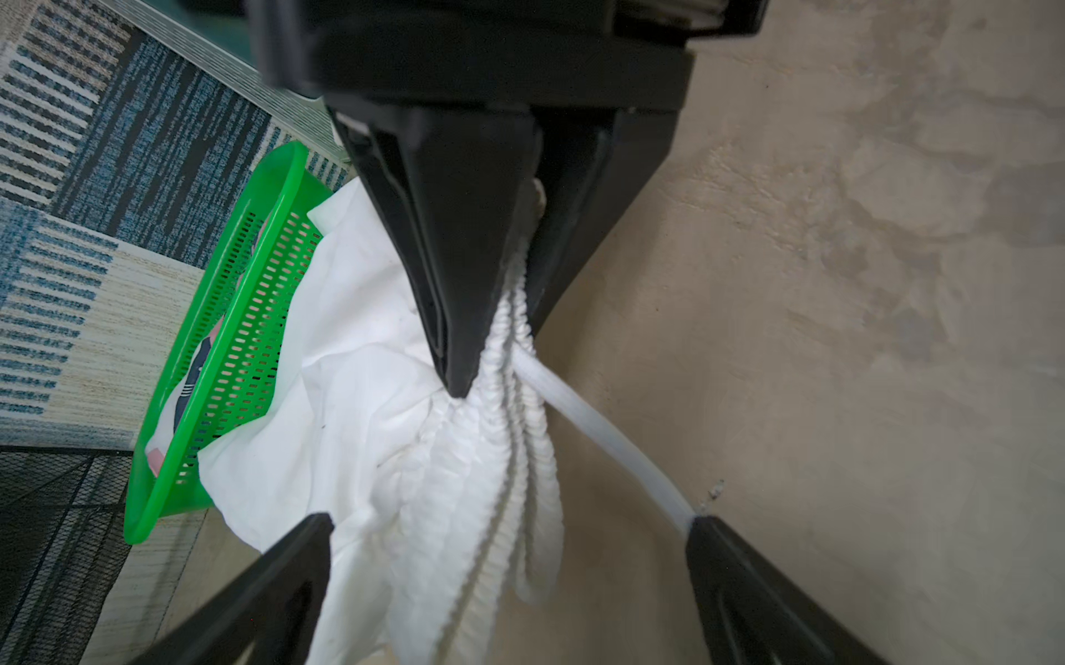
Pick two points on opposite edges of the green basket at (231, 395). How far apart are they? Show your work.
Physical size ≈ 30.1 cm
Edge pixels: (162, 516), (306, 171)
Size in the image = sqrt((306 - 162)^2 + (516 - 171)^2) = 374 px
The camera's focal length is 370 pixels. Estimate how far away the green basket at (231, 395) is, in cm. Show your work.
Depth = focal length * physical size / size in the image = 370 * 30.1 / 374 = 29.8 cm
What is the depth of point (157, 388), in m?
0.475
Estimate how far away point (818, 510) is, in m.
0.116
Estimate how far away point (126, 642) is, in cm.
49.7
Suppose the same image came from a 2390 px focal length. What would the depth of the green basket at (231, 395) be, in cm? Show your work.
Depth = focal length * physical size / size in the image = 2390 * 30.1 / 374 = 192.4 cm
